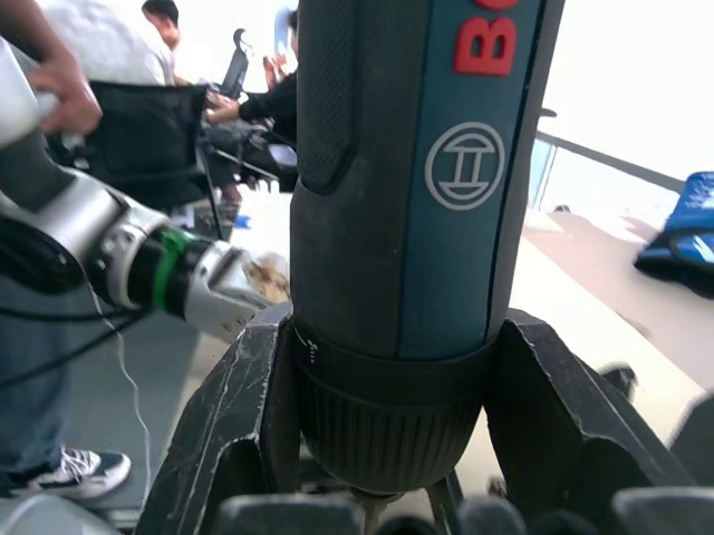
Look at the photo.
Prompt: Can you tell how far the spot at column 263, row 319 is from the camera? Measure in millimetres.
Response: In camera coordinates, the spot at column 263, row 319 has a depth of 82 millimetres.

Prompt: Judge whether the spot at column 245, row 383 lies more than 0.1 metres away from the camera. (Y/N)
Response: N

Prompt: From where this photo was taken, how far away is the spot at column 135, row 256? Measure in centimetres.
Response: The spot at column 135, row 256 has a depth from the camera of 26.3 centimetres.

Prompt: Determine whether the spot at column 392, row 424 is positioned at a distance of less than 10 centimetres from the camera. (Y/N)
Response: Y

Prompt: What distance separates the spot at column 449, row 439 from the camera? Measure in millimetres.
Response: Measured from the camera, the spot at column 449, row 439 is 80 millimetres away.

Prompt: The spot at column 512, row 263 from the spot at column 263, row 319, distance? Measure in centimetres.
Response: The segment joining the spot at column 512, row 263 and the spot at column 263, row 319 has a length of 4.5 centimetres.

